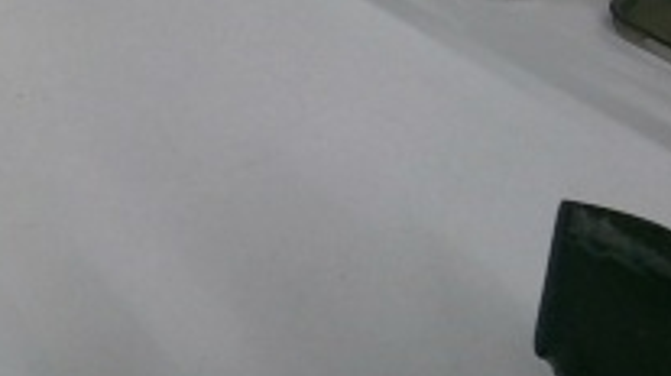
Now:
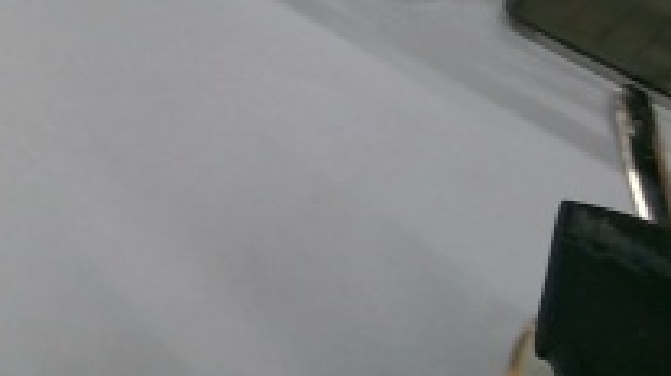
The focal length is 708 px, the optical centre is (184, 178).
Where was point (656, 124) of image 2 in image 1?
out of view
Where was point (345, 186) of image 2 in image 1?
[439, 199]
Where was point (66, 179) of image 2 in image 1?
[133, 180]
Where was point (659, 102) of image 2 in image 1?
out of view
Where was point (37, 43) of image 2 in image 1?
[99, 32]
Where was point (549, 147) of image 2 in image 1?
[666, 165]
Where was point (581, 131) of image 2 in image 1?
out of view
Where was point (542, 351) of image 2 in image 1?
on the gripper
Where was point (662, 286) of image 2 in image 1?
on the gripper
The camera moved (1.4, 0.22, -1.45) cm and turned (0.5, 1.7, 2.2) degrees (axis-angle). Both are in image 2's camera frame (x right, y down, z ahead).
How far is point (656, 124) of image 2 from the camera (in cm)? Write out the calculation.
In image 1: out of view, so can't triangulate
Estimated depth ~ 18.7 cm
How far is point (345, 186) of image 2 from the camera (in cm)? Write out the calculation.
In image 1: (439, 199)
Lens distortion: small
Corrected for the turn = (439, 199) rotated by (-0.5, -1.7, -2.2) degrees = (416, 196)
Parallax in x = 416 - 345 = 71 px
Pixels from centre = 416 - 184 = 232 px
Depth = (focal length * move right - pixels from centre * move ahead) / parallax = (708 * 1.4 - 232 * (-1.45)) / 71 = (991.2 - (-336.4)) / 71 = 1327.6 / 71 = 18.7 cm
